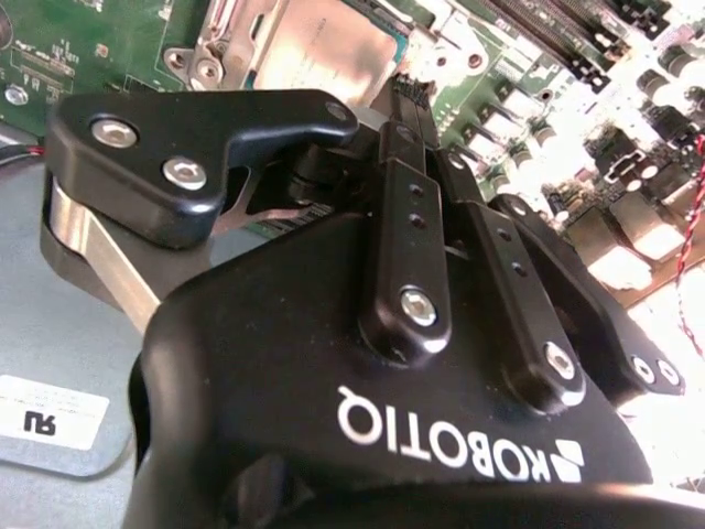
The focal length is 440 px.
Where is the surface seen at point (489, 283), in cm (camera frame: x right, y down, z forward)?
(2.6, 0.4, 8.1)

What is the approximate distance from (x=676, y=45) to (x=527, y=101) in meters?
0.052

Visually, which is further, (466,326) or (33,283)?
(33,283)

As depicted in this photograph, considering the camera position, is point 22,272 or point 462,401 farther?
point 22,272

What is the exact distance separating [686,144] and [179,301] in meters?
0.185

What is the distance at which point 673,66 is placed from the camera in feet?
0.506

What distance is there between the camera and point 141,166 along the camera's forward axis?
6.8cm

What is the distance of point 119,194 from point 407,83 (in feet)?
0.375

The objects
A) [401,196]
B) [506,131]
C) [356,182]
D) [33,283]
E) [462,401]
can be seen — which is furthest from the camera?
[506,131]

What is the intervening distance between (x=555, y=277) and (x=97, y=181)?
94mm

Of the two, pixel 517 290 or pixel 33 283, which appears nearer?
pixel 517 290

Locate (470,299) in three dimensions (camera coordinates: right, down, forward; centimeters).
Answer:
(2.2, 0.7, 8.1)

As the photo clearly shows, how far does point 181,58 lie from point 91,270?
0.113m

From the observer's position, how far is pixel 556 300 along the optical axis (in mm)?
100

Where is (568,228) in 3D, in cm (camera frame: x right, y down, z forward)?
(10.4, -1.7, 20.8)

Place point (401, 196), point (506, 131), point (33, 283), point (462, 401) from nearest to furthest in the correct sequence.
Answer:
point (462, 401)
point (401, 196)
point (33, 283)
point (506, 131)

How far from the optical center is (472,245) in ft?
0.299

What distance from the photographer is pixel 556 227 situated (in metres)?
0.208

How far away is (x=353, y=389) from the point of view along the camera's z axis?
5.7 centimetres

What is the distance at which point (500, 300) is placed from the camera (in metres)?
0.077

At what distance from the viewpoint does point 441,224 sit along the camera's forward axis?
0.285 feet

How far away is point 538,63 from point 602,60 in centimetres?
2.1

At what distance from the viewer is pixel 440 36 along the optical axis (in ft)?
0.492
